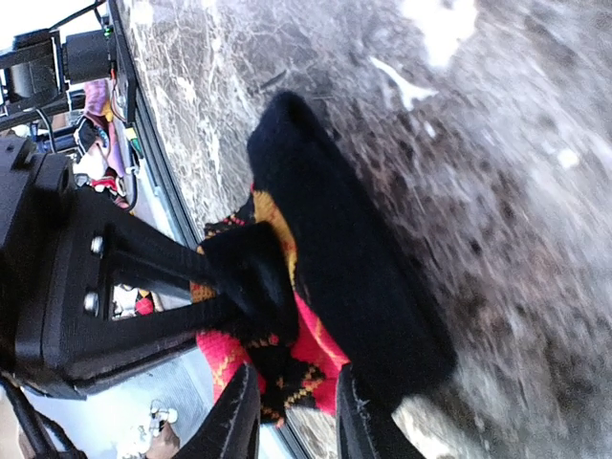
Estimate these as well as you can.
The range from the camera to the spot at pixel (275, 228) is 4.1 in.
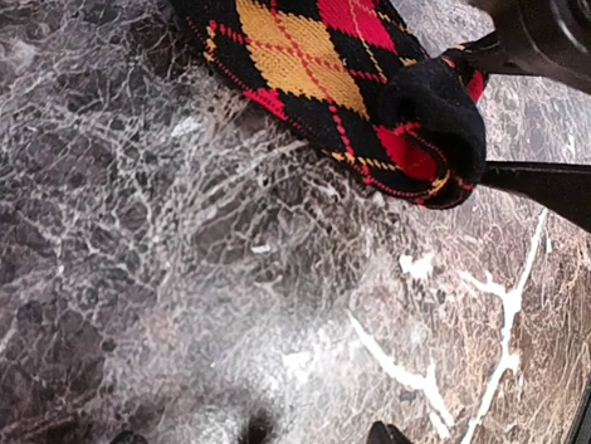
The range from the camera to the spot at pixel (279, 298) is 4.8 in.
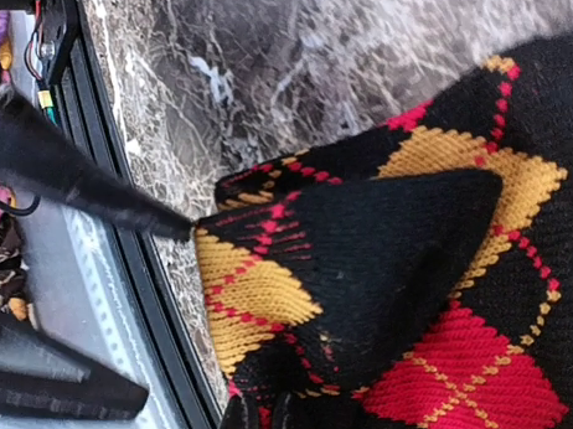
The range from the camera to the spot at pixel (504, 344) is 2.8 in.
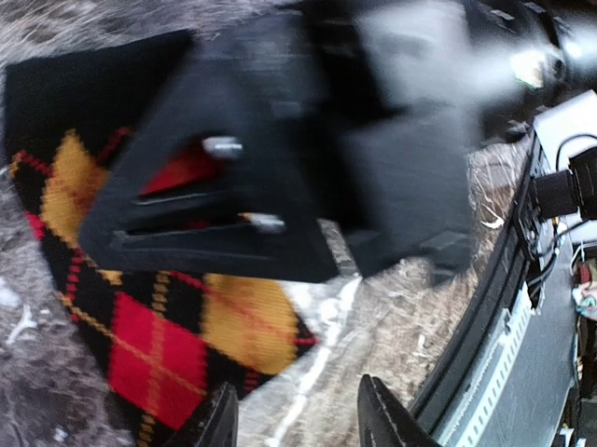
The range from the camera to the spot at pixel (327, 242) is 3.0 in.
